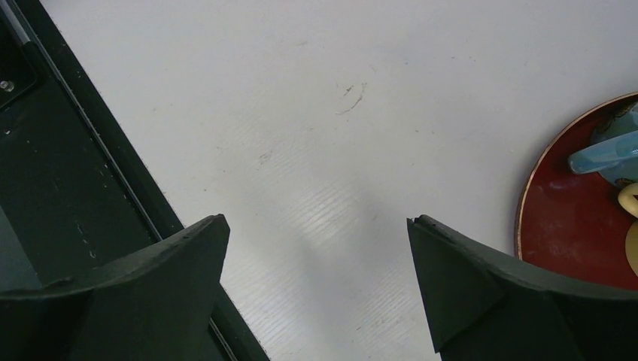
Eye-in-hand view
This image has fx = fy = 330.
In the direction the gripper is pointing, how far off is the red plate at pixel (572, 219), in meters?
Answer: 0.089 meters.
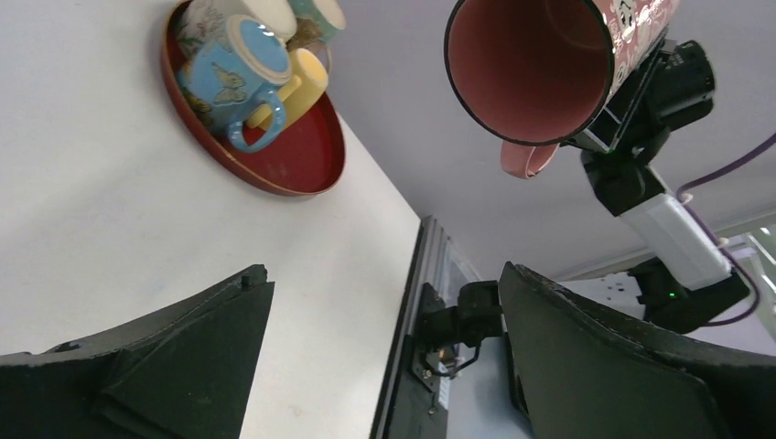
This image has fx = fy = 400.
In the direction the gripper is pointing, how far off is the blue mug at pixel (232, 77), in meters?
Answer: 0.291 meters.
